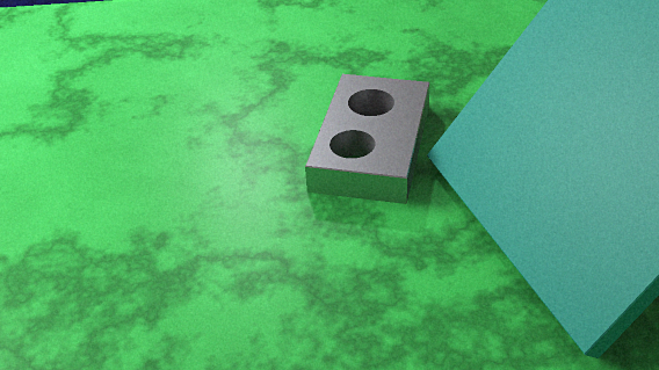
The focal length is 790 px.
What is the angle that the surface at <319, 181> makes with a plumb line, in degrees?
0

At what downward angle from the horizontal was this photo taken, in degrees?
41

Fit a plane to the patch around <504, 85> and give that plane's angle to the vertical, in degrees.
40

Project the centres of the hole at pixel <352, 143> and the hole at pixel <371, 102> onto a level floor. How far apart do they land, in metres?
0.04

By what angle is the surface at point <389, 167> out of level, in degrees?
0

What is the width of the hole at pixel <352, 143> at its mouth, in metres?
0.02

